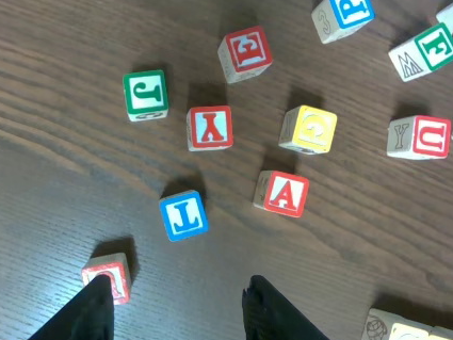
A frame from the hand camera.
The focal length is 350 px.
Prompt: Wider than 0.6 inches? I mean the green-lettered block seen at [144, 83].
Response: yes

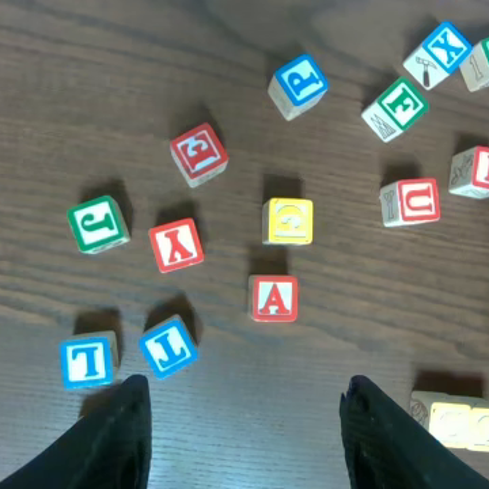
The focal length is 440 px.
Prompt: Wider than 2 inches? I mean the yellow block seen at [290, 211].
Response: no

